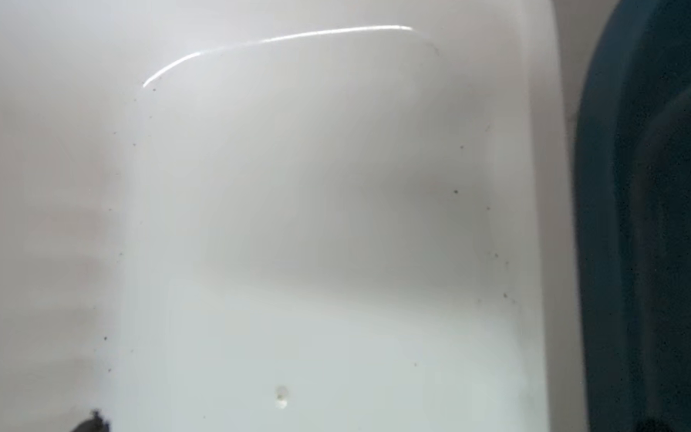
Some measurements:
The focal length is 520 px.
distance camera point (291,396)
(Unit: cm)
Approximately 16 centimetres.
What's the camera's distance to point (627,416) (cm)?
Close to 8 centimetres.
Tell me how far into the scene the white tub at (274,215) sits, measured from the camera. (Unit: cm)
Looks like 17 centimetres.
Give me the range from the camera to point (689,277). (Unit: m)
It's about 0.13 metres away.
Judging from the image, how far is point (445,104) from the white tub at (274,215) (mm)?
I get 62 millimetres.
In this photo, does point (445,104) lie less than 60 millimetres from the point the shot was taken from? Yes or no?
no
